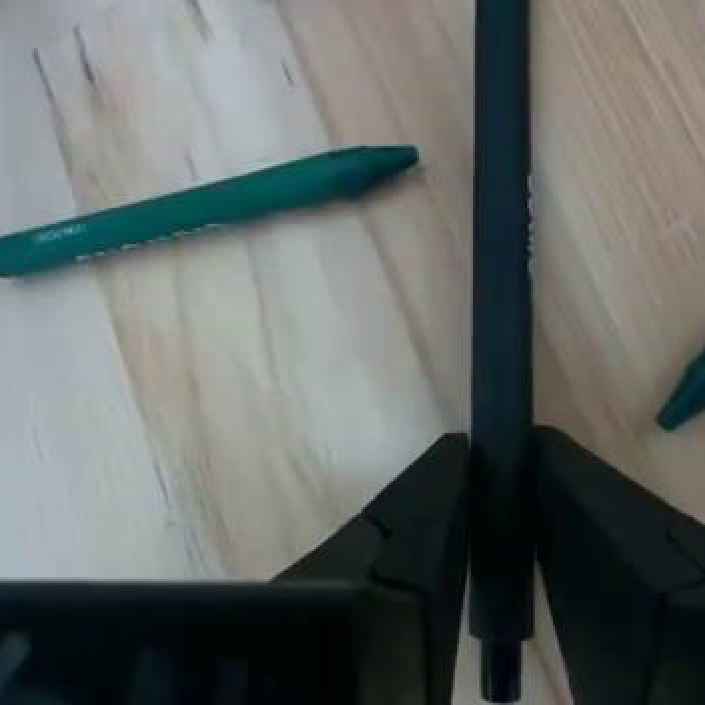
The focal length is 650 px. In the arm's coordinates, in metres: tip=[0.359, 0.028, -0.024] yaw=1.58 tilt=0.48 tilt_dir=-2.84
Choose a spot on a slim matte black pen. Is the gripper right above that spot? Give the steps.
Slim matte black pen: pixel (499, 285)
Where the gripper would land: (505, 463)
Offset right in the image ~ 0.001 m
Offset up in the image ~ 0.026 m
Image right, in the arm's axes = (cos(yaw), sin(yaw)) = (cos(1.58), sin(1.58)) = (-0.009, 1.000)
Image up, in the arm's axes = (-sin(yaw), cos(yaw)) = (-1.000, -0.009)
Move = offset right * image right + offset up * image up = 0.001 * (-0.009, 1.000) + 0.026 * (-1.000, -0.009) = (-0.026, 0.001) m
Target = tip + move = (0.359, 0.028) + (-0.026, 0.001) = (0.333, 0.029) m
Length of the move = sqrt((-0.026)**2 + 0.001**2) = 0.026 m
Lined up (within 0.02 m)? 0.026 >= 0.02, so no
